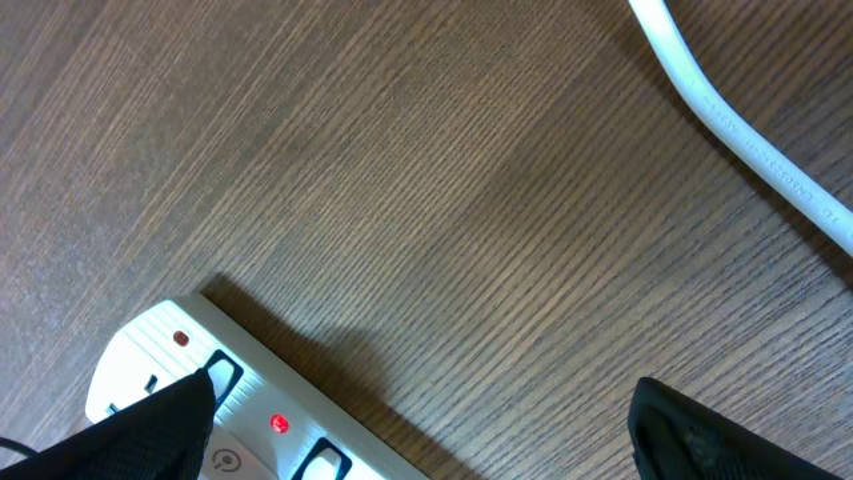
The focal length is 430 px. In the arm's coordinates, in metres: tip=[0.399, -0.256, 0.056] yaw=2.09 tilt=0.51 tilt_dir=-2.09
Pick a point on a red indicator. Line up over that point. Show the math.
Red indicator: at (280, 424)
Going straight down, the gripper lands at: (471, 336)
Offset right in the image ≈ -0.068 m
Offset up in the image ≈ -0.034 m
Image right, in the arm's axes = (cos(yaw), sin(yaw)) = (cos(2.09), sin(2.09)) = (-0.496, 0.868)
Image up, in the arm's axes = (-sin(yaw), cos(yaw)) = (-0.868, -0.496)
Move = offset right × image right + offset up × image up = -0.068 × (-0.496, 0.868) + (-0.034) × (-0.868, -0.496) = (0.063, -0.042) m
Goal = tip + move = (0.399, -0.256) + (0.063, -0.042) = (0.462, -0.298) m
Distance to move = √(0.063² + (-0.042)²) = 0.076 m
Lined up to begin with (within 0.02 m)? 0.076 ≥ 0.02, so no
